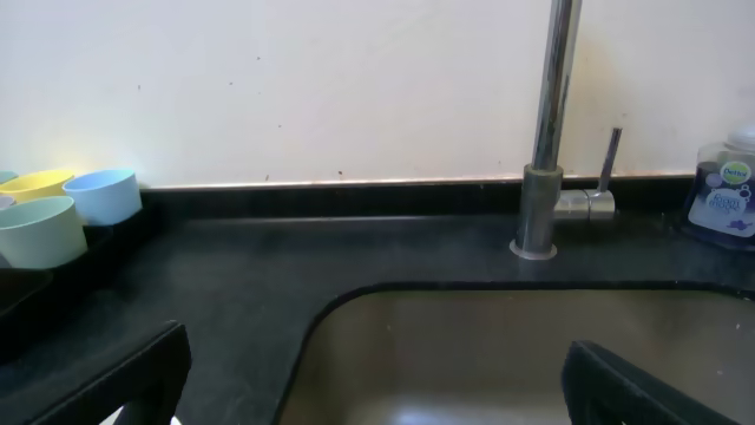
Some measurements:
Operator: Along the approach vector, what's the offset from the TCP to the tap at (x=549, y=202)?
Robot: 10.3 in
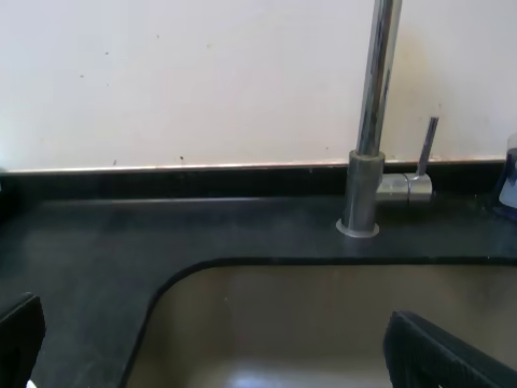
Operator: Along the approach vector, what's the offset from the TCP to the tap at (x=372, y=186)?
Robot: 10.3 in
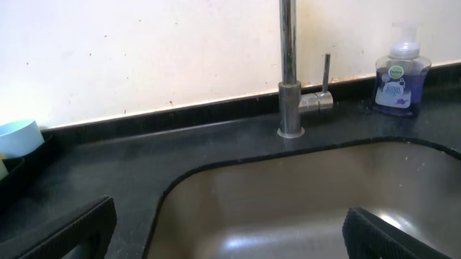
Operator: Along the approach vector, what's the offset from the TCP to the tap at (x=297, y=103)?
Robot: 11.3 in
